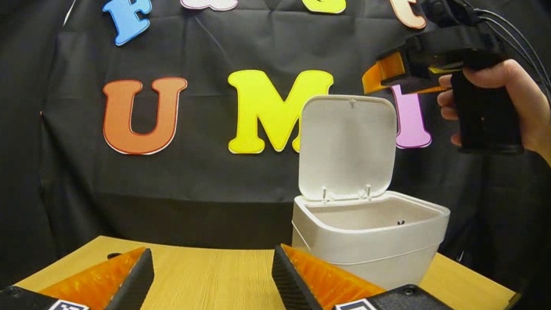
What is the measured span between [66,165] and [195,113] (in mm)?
536

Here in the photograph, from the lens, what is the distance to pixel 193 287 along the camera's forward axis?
0.486 m

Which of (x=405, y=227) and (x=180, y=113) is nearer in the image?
(x=405, y=227)

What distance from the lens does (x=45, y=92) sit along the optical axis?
0.623m

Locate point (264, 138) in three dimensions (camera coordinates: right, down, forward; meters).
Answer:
(-0.034, -0.060, 0.824)

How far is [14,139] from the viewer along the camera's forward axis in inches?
19.39

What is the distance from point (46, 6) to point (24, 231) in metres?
1.058

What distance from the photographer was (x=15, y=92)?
0.477 m

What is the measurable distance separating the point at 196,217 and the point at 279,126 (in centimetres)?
42.7

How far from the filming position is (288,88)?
839 mm

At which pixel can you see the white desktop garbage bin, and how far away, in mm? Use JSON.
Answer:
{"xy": [369, 236], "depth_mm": 244}

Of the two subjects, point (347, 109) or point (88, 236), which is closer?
point (347, 109)

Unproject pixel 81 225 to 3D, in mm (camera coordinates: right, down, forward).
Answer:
(-699, 317, 690)

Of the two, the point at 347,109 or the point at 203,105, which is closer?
the point at 347,109

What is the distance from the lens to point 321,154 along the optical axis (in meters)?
0.439

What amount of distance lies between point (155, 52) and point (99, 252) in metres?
0.816

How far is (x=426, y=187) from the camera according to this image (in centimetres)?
81.0

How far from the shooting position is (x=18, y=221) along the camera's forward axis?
48.1cm

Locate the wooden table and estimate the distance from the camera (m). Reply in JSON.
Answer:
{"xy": [205, 307], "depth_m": 0.417}
